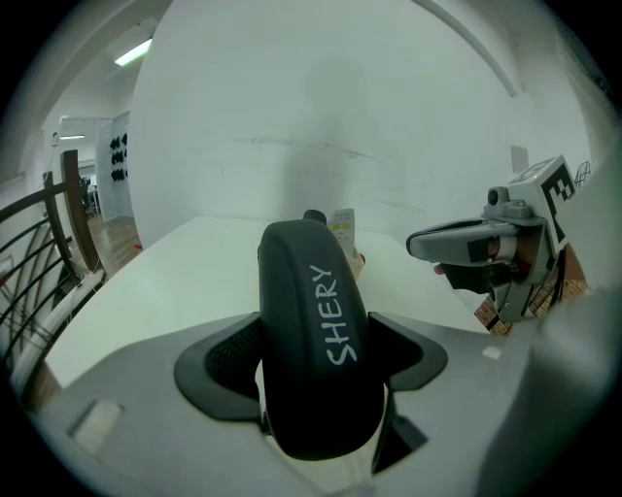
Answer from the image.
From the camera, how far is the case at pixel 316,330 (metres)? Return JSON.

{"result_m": 0.082}

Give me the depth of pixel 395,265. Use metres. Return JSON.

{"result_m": 0.394}

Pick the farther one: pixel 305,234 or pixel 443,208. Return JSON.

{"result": "pixel 443,208"}

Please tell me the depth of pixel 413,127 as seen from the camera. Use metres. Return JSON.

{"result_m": 0.403}

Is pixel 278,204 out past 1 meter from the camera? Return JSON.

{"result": false}

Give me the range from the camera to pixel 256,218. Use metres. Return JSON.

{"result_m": 0.518}

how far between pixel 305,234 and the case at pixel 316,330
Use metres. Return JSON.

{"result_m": 0.069}

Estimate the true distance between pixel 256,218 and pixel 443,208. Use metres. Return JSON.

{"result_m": 0.859}

